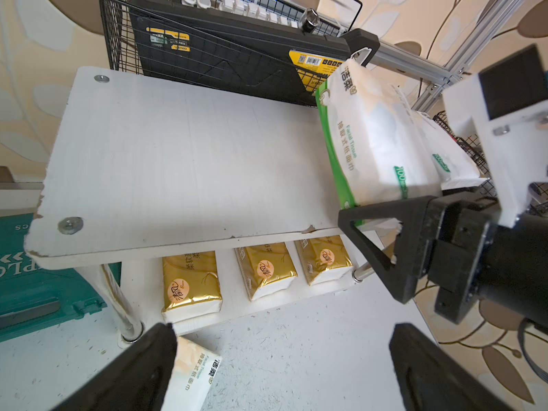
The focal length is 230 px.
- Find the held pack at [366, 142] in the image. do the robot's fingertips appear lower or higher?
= lower
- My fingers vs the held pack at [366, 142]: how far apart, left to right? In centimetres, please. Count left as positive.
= -6.8
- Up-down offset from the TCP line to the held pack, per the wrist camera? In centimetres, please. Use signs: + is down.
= -4.5
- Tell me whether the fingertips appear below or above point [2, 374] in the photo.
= above
